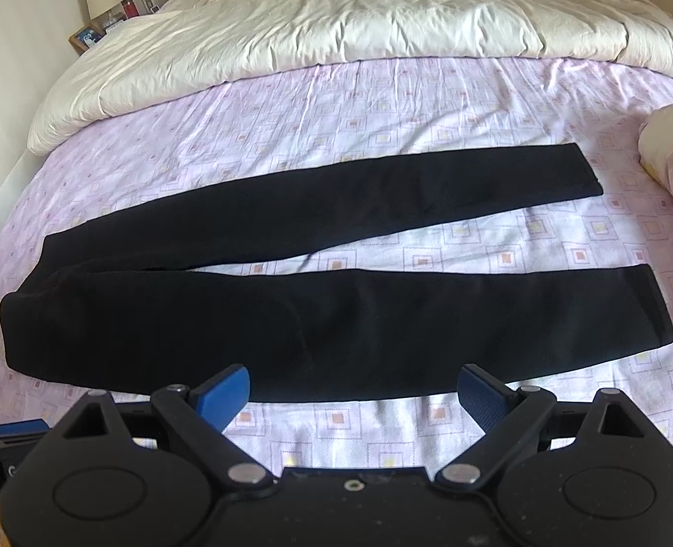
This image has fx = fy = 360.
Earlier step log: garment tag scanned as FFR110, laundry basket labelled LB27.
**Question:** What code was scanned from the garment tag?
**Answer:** FFR110

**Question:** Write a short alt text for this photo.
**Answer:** A robot gripper with blue pads faces a pair of black trousers spread out on a bed.

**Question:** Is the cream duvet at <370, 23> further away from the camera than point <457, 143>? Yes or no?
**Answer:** Yes.

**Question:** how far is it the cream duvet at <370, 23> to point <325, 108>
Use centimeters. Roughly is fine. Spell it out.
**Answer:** Nineteen centimetres.

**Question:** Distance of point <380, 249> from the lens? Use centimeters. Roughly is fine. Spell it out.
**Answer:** Thirty-seven centimetres.

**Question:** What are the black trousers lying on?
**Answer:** A patterned bed sheet

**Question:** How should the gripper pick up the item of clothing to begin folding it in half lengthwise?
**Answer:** Pinch the edge of one leg gently and lift it over onto the other leg.

